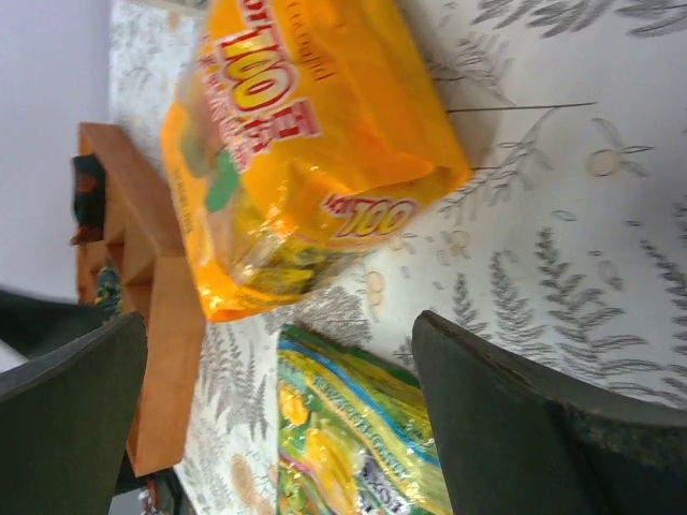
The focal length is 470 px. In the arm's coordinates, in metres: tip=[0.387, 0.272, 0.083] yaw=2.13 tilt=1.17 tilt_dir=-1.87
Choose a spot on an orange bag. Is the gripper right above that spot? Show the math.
Orange bag: at (312, 152)
Where the gripper would land: (441, 295)
Gap right in the picture ≈ -0.005 m
Gap up in the picture ≈ 0.054 m
Picture right, in the arm's axes = (cos(yaw), sin(yaw)) = (cos(2.13), sin(2.13)) = (-0.531, 0.848)
Picture up, in the arm's axes = (-sin(yaw), cos(yaw)) = (-0.848, -0.531)
Move = gap right · picture right + gap up · picture up = -0.005 · (-0.531, 0.848) + 0.054 · (-0.848, -0.531) = (-0.043, -0.033) m
Target = tip + move = (0.387, 0.272) + (-0.043, -0.033) = (0.344, 0.239) m
Length of the move = √((-0.043)² + (-0.033)²) = 0.054 m
Lined up (within 0.02 m)? 0.054 ≥ 0.02, so no
